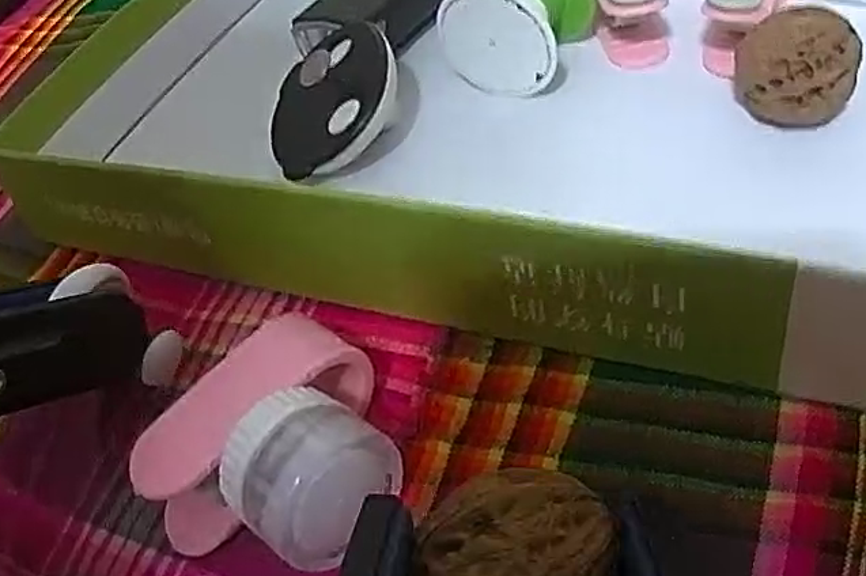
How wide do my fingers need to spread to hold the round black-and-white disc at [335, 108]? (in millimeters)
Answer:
42
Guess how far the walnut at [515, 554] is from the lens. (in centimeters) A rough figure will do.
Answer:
11
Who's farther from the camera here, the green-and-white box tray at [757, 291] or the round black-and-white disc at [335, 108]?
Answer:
round black-and-white disc
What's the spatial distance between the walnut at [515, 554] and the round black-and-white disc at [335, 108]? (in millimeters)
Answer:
130
